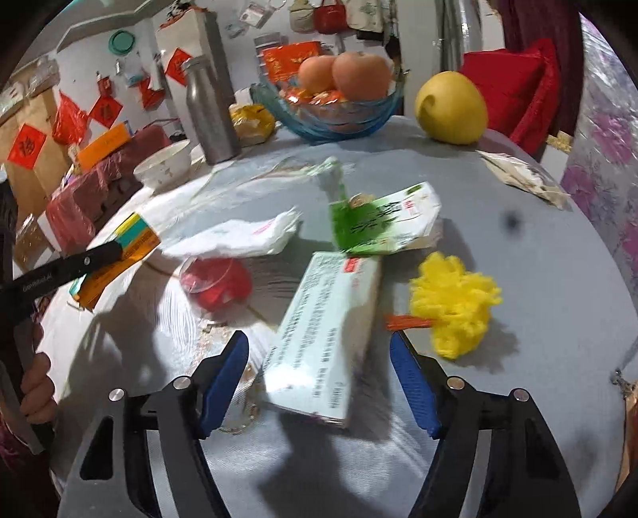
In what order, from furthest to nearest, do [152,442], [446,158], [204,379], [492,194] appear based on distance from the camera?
[446,158] > [492,194] > [152,442] > [204,379]

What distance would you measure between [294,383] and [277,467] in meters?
0.049

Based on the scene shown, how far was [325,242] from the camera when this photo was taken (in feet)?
0.620

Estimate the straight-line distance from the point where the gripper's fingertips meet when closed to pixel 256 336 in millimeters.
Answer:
41

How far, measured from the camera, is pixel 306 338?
0.107 m

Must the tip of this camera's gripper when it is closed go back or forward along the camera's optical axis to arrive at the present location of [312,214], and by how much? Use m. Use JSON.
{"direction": "forward", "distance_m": 0.087}

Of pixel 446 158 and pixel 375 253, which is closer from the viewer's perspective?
pixel 375 253

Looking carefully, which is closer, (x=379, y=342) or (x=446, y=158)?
(x=379, y=342)

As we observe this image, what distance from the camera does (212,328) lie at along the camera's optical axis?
14.6 centimetres

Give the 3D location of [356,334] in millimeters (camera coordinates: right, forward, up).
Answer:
(16, 108, -29)

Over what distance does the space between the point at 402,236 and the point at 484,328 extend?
0.067 metres

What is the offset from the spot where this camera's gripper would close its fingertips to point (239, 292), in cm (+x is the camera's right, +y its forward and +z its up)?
(-5.5, 2.4, 2.2)

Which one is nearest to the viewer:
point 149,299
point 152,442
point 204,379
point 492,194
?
point 204,379

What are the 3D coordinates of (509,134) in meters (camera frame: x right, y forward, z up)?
(0.540, 0.468, 0.393)

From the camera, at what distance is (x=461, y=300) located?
0.324 ft

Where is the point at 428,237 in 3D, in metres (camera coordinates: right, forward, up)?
(0.058, 0.124, 0.018)

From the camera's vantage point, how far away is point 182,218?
0.821 feet

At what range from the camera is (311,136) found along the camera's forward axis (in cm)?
34.6

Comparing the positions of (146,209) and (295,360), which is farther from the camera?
(146,209)

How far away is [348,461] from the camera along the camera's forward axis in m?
0.088

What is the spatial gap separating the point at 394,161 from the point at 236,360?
0.286 metres

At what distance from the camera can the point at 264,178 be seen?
0.285 meters

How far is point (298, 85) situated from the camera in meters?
0.309

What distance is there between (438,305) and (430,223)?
47mm

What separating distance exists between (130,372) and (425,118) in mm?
468

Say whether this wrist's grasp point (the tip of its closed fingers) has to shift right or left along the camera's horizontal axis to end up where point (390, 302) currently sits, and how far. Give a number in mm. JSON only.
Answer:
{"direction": "right", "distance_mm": 41}

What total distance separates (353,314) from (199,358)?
10.0 centimetres
